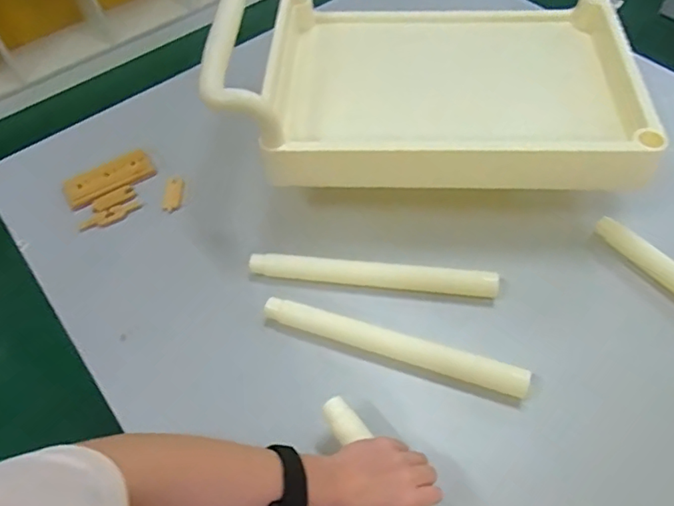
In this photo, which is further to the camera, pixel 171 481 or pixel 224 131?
pixel 224 131

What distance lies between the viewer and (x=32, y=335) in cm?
67.1

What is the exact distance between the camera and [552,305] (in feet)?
2.108

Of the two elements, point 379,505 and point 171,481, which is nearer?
point 171,481

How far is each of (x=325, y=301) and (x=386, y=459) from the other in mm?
251

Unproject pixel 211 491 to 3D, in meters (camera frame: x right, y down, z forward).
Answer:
(-0.087, 0.165, 0.369)

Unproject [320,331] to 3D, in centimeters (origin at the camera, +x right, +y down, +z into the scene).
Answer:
(-2.0, 9.4, 63.6)

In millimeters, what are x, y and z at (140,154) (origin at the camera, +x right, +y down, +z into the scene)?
(-302, -151, 816)

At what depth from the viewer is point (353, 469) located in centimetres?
46.9

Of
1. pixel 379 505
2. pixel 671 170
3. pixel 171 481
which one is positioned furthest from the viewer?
pixel 671 170

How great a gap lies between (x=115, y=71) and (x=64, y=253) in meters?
2.031

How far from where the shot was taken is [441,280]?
0.658 metres

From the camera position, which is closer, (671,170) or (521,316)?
(521,316)

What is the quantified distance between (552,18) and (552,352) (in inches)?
20.79

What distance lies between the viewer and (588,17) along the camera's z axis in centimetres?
78.2

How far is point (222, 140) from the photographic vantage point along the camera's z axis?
0.760m

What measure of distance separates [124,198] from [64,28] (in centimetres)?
198.4

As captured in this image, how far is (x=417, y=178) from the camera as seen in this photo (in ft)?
2.166

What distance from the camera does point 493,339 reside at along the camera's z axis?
0.655 meters

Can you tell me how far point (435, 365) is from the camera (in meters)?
0.605

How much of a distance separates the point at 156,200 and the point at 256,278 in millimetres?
221

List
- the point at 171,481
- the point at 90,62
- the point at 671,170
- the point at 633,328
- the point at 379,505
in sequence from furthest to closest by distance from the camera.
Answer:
the point at 90,62, the point at 671,170, the point at 633,328, the point at 379,505, the point at 171,481

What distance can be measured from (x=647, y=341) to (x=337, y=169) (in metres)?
0.408
